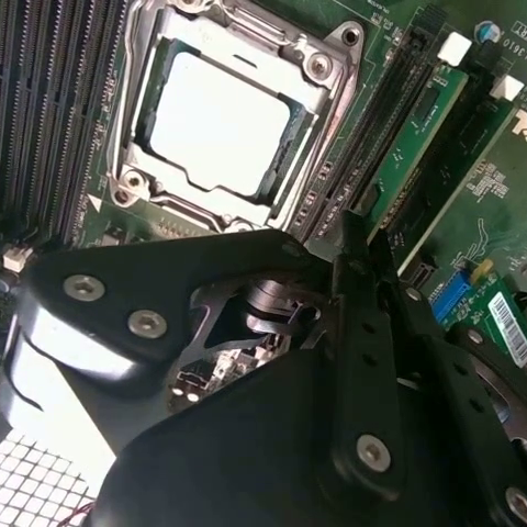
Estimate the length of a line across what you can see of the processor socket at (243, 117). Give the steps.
Real span ≈ 7.9 cm
Opposite edges: (121, 96), (335, 134)
Span in the image = √((335 - 121)² + (134 - 96)²) = 217 px
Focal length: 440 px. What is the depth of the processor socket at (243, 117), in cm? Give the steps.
Depth = focal length · real span / span in the image = 440 · 7.9 / 217 = 16.0 cm
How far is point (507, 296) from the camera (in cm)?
15.2
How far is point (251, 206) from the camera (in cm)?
17.2
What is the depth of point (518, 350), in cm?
13.5
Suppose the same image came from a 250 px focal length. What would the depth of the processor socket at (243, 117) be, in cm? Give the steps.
Depth = focal length · real span / span in the image = 250 · 7.9 / 217 = 9.1 cm
